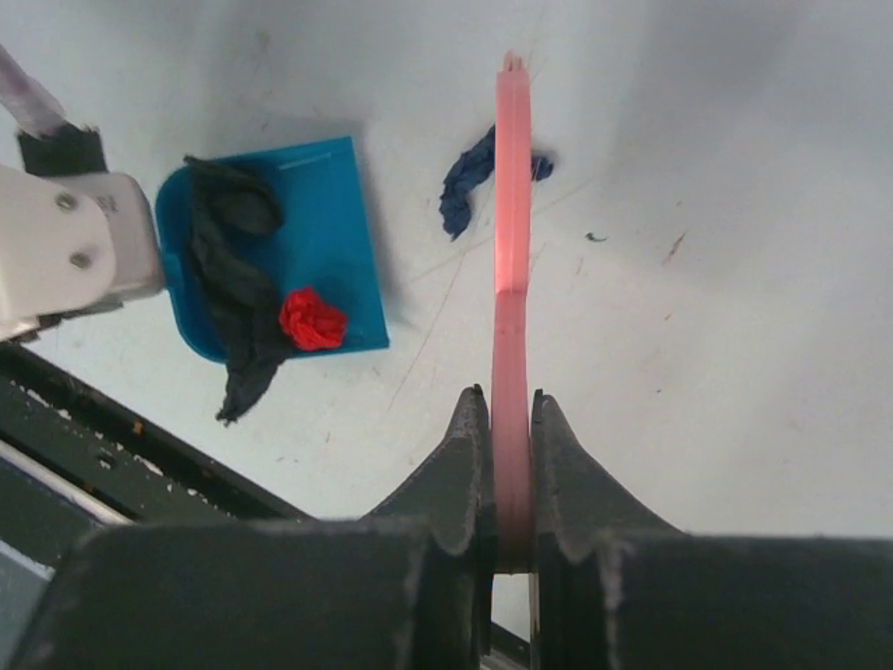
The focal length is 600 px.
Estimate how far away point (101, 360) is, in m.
0.418
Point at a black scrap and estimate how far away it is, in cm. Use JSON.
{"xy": [236, 203], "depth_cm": 35.4}
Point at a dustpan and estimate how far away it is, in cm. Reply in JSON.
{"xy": [318, 251], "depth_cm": 37.6}
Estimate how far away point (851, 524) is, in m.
0.350
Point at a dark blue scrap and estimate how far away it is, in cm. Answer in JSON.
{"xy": [470, 170], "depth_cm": 35.8}
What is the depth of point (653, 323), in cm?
35.3
